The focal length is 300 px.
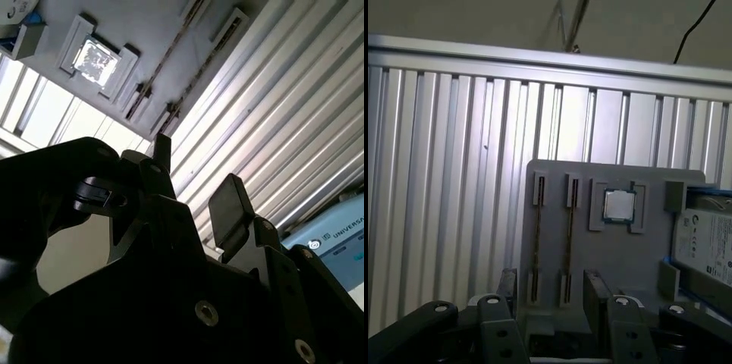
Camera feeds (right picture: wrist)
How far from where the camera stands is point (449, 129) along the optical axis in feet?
1.098

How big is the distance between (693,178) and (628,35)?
850 millimetres

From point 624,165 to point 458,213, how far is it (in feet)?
0.645

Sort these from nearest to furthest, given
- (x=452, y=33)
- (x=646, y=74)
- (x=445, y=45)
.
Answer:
(x=445, y=45) → (x=646, y=74) → (x=452, y=33)

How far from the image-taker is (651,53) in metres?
1.034

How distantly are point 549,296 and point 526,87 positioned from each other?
24.1 cm

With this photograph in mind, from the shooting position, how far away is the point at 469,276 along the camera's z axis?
0.339 meters

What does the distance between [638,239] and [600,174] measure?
0.284 feet

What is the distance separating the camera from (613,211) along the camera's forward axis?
1.095 feet

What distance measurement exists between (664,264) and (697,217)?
69 millimetres

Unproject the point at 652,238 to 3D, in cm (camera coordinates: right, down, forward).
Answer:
(11.7, 6.5, 34.9)

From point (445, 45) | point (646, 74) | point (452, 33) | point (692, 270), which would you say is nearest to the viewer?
point (692, 270)

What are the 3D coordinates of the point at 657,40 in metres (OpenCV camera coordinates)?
(0.368, -0.483, 1.049)

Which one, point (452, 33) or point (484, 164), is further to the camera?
point (452, 33)

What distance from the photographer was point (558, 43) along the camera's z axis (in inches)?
39.81

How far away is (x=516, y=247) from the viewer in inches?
13.51

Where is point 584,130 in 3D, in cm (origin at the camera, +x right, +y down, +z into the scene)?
(3.9, -5.8, 34.8)

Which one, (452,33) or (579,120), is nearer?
(579,120)

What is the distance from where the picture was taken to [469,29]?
0.990 m

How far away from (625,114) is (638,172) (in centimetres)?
6.8

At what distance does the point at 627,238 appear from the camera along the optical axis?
1.137ft

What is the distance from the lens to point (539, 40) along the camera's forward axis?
39.54 inches

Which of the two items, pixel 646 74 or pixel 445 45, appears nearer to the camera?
pixel 445 45
